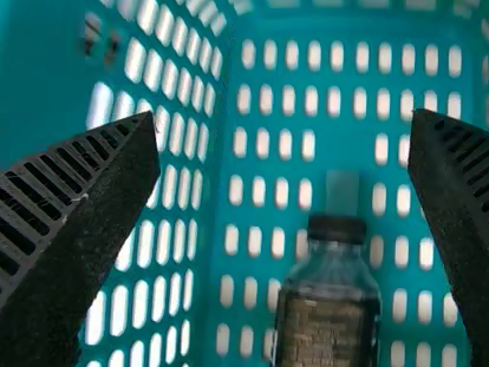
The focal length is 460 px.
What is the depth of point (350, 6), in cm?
35.4
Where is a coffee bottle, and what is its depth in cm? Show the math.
Pixel: (324, 343)
Edge pixels: (277, 312), (378, 320)
Span in pixels = sqrt((378 - 277)**2 + (320 - 312)**2) = 101 px
Physical span ~ 6.1 cm
Depth = focal length * physical span / span in pixels = 460 * 6.1 / 101 = 27.8 cm
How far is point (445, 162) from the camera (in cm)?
10.7
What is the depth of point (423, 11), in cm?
35.0
